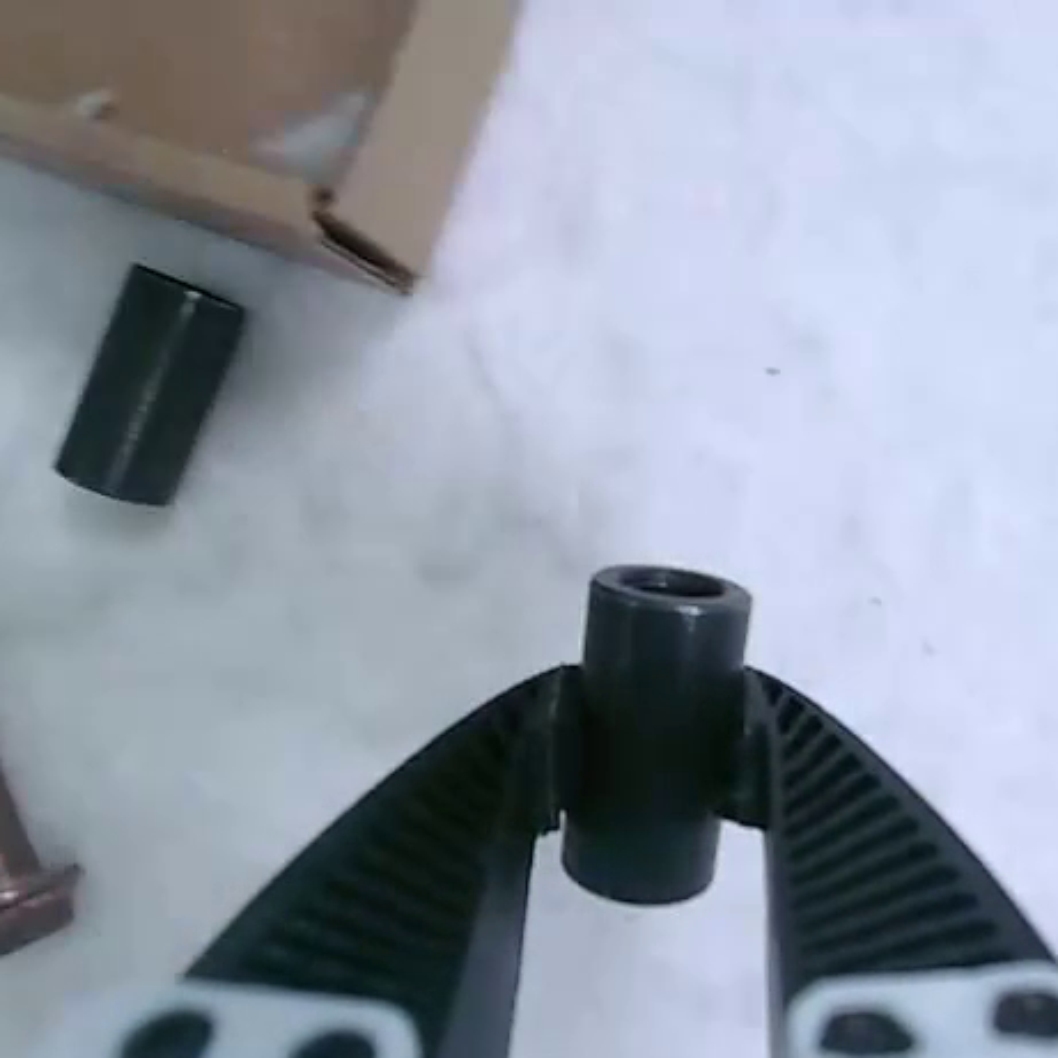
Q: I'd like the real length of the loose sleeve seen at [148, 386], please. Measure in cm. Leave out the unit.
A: 3.4
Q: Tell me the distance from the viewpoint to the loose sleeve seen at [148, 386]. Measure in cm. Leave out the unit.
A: 15.4
